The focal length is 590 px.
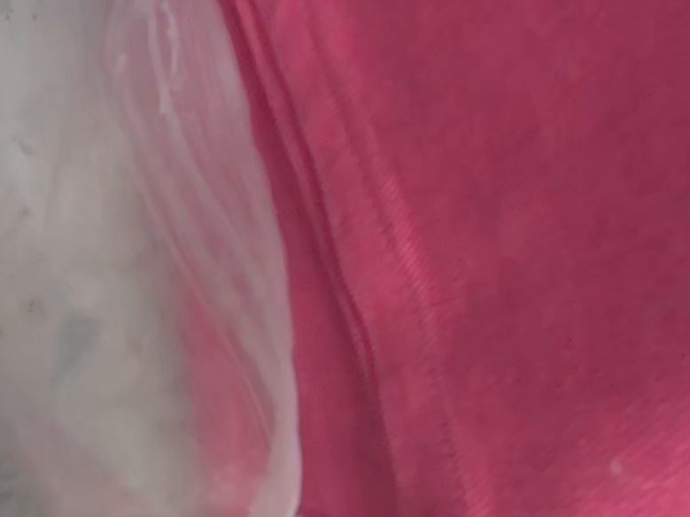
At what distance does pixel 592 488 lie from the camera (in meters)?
0.107

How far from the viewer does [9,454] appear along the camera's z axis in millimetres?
221

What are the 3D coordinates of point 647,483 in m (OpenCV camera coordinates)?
(0.043, 0.032, 0.103)

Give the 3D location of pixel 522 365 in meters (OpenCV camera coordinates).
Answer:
(0.029, 0.018, 0.115)

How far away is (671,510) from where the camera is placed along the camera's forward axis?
101mm

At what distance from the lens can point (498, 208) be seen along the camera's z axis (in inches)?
4.69

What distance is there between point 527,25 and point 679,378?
0.194 feet

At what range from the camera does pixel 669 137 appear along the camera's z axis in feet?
0.345

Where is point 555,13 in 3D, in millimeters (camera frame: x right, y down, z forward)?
(33, -38, 115)

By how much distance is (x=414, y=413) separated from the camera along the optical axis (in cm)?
12.5

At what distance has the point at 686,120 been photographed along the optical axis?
0.104 m

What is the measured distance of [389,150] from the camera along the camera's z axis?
0.432 feet

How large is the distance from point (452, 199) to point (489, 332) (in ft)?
0.080

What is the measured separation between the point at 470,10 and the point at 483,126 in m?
0.021

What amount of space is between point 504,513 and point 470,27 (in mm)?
82

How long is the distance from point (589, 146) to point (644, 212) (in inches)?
0.51

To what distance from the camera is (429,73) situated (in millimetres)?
128

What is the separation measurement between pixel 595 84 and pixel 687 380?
0.146 feet
